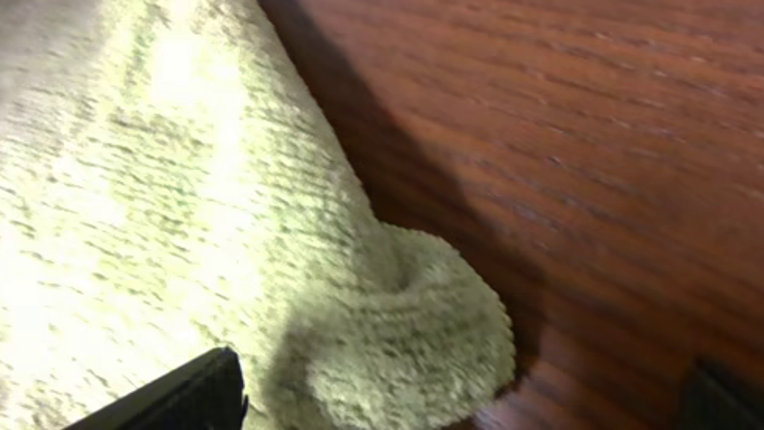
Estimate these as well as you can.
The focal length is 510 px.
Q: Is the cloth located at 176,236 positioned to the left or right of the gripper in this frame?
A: left
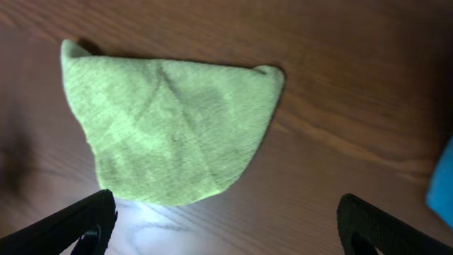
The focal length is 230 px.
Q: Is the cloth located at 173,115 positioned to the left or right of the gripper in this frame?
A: left
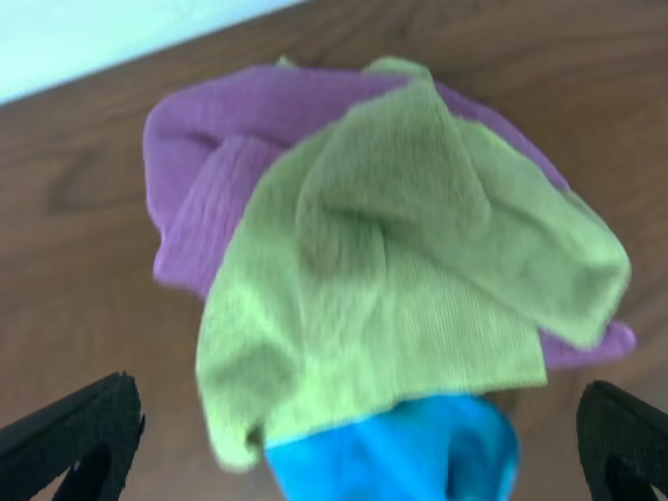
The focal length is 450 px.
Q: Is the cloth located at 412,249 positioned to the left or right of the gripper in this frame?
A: right
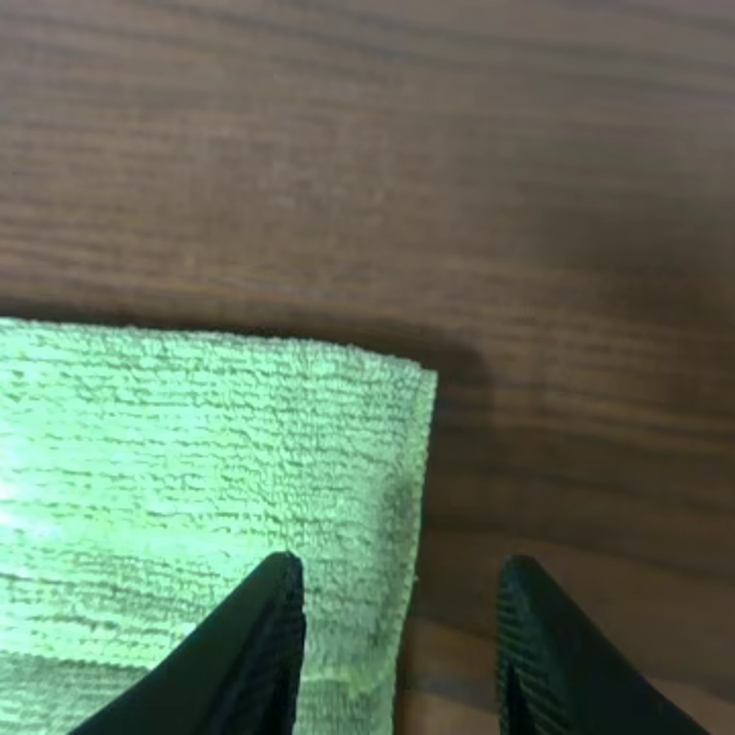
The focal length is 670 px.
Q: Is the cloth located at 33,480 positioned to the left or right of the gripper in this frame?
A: left
